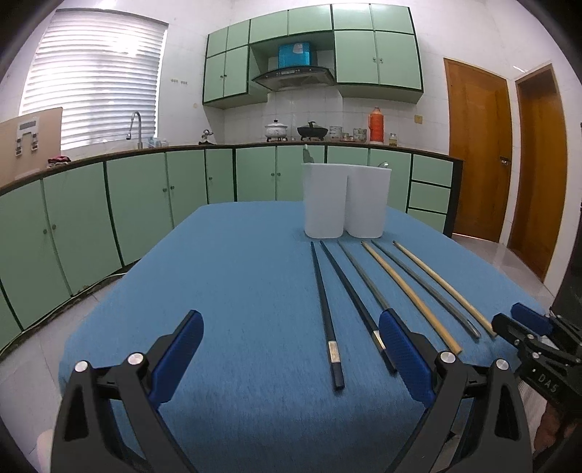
Q: What depth would a depth sensor at the camera report for the point at x=387, y=341?
a: 0.7 ft
b: 0.3 ft
c: 0.2 ft
d: 0.5 ft
A: b
Q: which one closer to camera, the point at x=231, y=149 or the point at x=147, y=168?
a: the point at x=231, y=149
b: the point at x=147, y=168
A: b
Q: How long would a straight line from the point at x=401, y=149 to the point at x=387, y=341 be?
a: 11.5 ft
b: 22.1 ft
c: 6.0 ft
A: c
Q: The point at x=301, y=89 or the point at x=401, y=149, which one's closer?
a: the point at x=401, y=149
b: the point at x=301, y=89
A: a
Q: Give me the depth of the point at x=480, y=245.
a: 5.6 ft
b: 12.3 ft
A: a
Q: distance from camera to the point at x=224, y=189?
a: 2.4 ft
b: 6.7 ft
c: 4.0 ft
d: 1.5 ft
A: b
